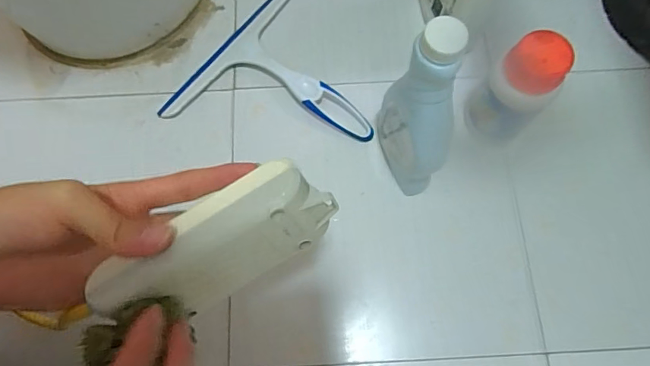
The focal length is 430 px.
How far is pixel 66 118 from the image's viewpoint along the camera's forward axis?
497mm

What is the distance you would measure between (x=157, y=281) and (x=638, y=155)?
51.1 cm

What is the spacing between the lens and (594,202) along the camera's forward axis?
0.459 metres

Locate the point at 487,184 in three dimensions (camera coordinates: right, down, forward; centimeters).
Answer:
(17.3, 0.2, 46.1)

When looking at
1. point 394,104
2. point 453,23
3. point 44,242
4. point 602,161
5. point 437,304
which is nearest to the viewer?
point 44,242

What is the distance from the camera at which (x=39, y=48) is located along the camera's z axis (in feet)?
1.700

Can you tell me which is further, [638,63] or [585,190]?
[638,63]

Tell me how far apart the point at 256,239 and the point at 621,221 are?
406mm

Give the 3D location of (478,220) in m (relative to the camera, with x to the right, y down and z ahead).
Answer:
(0.157, 0.039, 0.445)

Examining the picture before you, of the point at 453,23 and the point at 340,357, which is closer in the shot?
the point at 453,23

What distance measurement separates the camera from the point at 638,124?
495mm

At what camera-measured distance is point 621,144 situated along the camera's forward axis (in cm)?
48.5

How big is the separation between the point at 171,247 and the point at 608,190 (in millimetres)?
450

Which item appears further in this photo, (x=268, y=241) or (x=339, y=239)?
(x=339, y=239)

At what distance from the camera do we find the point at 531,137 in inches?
18.89

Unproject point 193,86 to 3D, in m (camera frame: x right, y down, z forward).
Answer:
(-0.152, -0.111, 0.499)

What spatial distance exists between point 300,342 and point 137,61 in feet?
1.238

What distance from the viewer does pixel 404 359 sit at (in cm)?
41.0

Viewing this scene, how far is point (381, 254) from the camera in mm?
438

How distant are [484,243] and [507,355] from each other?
0.352 feet

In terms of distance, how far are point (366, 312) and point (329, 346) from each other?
0.158 ft

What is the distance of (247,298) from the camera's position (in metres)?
0.425

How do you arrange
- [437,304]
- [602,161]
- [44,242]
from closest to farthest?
[44,242] → [437,304] → [602,161]
